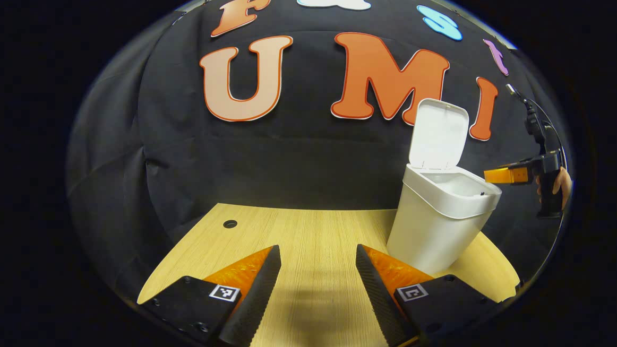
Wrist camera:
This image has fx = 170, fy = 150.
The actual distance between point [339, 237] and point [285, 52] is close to 25.5 inches.
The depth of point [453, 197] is 8.1 inches.
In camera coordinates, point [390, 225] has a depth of 20.2 inches.
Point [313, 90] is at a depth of 16.5 inches.
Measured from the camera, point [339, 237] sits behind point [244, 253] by 2.8 inches.
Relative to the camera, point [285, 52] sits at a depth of 14.4 inches.
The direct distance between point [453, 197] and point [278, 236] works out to 18.6 inches.
